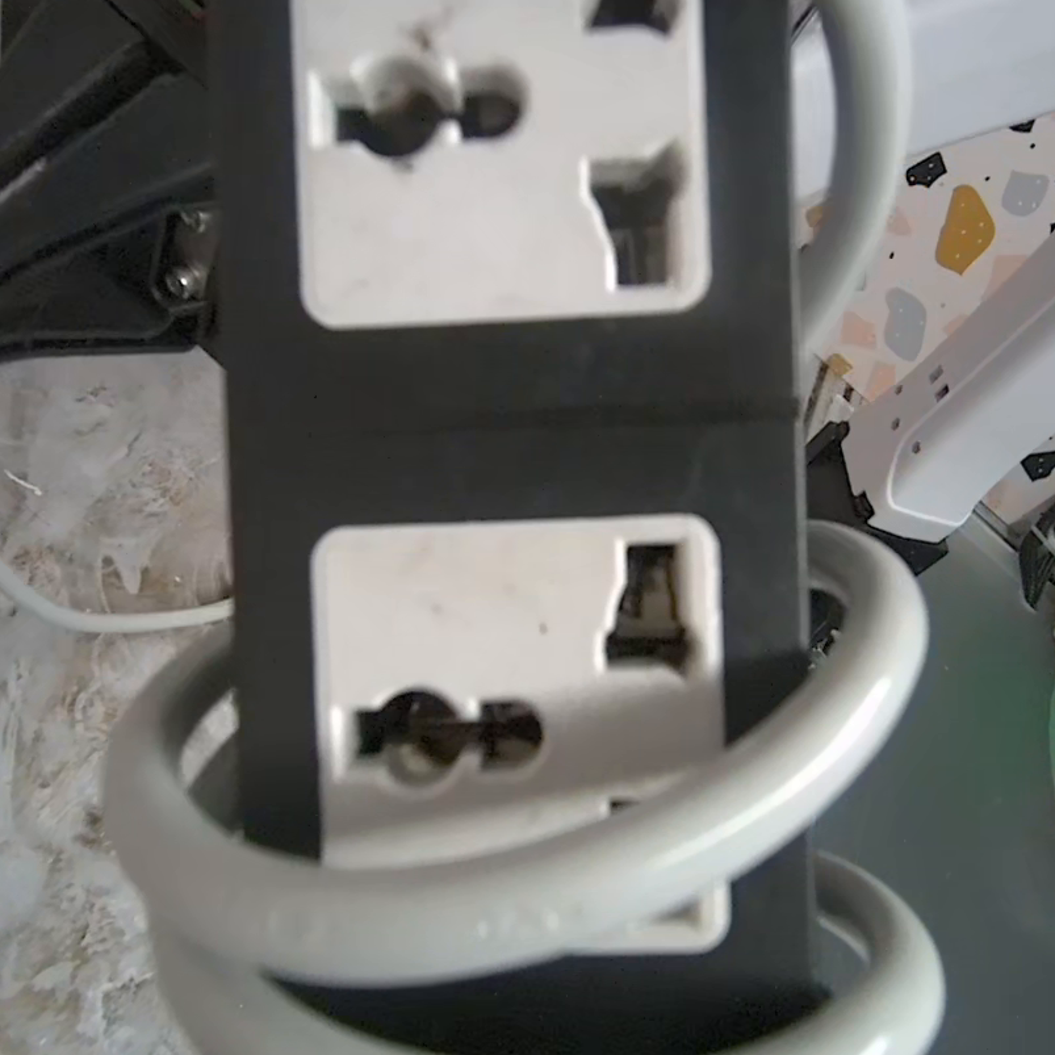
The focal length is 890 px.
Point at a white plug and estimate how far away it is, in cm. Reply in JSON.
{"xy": [494, 4], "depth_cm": 6.7}
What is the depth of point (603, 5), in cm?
7.0
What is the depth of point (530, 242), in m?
0.068
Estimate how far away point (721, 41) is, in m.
0.067
